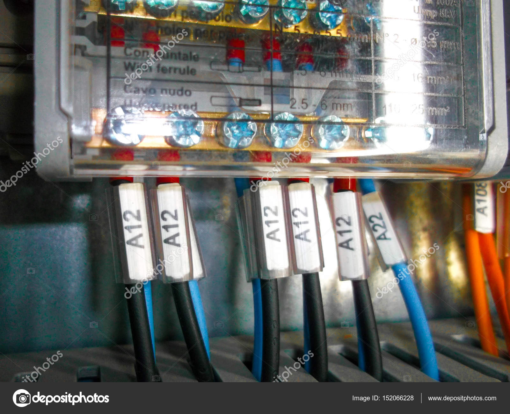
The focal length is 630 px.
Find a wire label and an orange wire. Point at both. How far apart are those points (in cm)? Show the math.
Wire label: at (135, 232), depth ≈ 12.3 cm
Orange wire: at (478, 283), depth ≈ 15.0 cm
Difference in the image plane ≈ 7.8 cm
Depth difference = 15.0 - 12.3 = 2.7 cm
Distance = √(difference in the image plane² + depth difference²) = √(7.8² + 2.7²) = 8.3 cm
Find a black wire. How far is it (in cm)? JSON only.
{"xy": [141, 328], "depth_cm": 12.2}
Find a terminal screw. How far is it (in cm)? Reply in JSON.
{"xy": [124, 126], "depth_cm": 11.7}
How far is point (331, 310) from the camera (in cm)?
15.4
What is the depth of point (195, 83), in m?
0.12
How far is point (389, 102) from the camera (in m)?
0.13
